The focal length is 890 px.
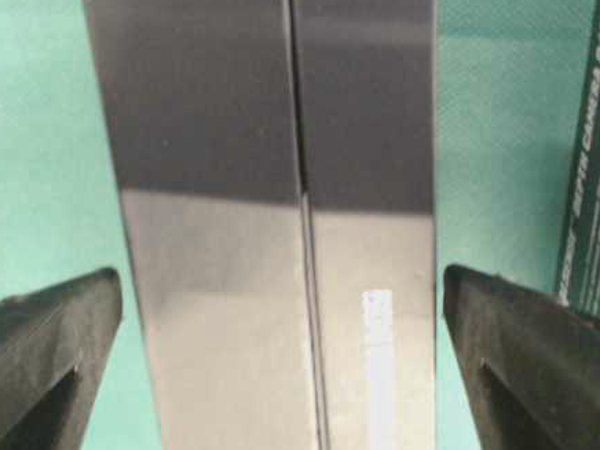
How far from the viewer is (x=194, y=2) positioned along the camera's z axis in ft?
0.42

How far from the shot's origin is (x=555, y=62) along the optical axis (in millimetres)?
221

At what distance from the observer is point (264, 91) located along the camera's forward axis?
5.22 inches

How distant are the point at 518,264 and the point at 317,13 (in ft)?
0.45

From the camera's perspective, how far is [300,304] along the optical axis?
0.15 metres

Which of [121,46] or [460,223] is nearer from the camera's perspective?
[121,46]

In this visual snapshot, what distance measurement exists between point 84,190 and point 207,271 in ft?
0.34

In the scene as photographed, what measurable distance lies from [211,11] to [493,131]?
0.390 ft

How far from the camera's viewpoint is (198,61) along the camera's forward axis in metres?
0.13

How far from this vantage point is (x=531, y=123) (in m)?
0.23

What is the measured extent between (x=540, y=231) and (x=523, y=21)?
0.186 ft

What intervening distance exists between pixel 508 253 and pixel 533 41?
0.189ft

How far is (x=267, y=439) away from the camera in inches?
6.28

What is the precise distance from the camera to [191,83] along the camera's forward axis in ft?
0.43

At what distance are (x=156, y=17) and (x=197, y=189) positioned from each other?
0.03 metres

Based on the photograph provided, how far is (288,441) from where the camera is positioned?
6.28 inches

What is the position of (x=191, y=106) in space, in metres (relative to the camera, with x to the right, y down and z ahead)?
(-0.016, -0.018, 0.134)

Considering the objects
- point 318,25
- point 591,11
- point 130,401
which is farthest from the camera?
point 130,401

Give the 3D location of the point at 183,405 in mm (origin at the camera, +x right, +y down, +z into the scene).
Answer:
(-21, 32, 158)

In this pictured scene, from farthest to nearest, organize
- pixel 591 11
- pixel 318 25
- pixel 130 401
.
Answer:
1. pixel 130 401
2. pixel 591 11
3. pixel 318 25

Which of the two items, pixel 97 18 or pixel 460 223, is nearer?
pixel 97 18

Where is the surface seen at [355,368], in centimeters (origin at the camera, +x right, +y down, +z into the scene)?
(1.0, 2.5, 15.3)

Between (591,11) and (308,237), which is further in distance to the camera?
(591,11)
